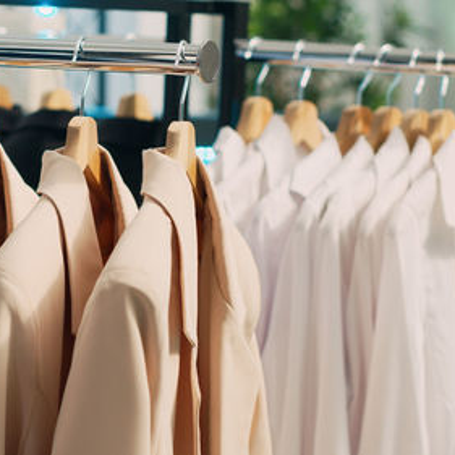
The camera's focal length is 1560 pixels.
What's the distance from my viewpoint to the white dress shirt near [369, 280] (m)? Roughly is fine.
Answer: 2.93m.
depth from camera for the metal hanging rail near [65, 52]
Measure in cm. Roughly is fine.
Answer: 236cm.
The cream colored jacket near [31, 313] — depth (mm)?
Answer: 2091mm.
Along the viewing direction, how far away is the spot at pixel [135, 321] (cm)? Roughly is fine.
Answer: 205cm.
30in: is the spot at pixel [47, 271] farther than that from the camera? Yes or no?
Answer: Yes.
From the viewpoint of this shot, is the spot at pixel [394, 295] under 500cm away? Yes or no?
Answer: Yes.
